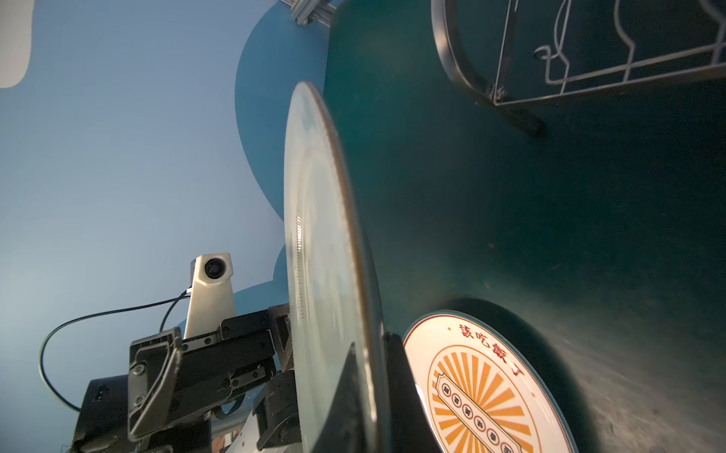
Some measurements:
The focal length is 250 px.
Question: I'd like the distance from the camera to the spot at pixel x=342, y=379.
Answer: 7 centimeters

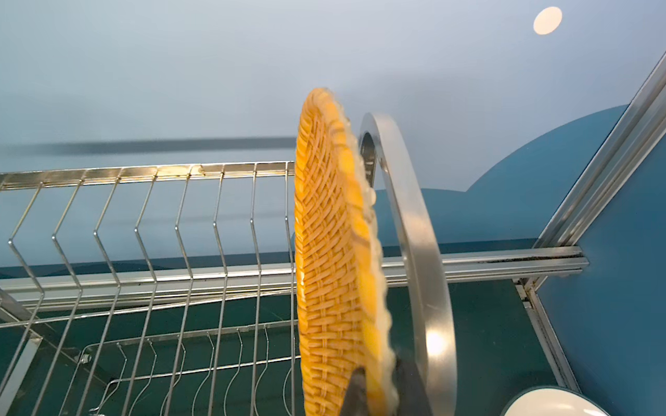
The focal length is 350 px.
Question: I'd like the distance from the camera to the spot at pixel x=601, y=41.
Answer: 32 centimeters

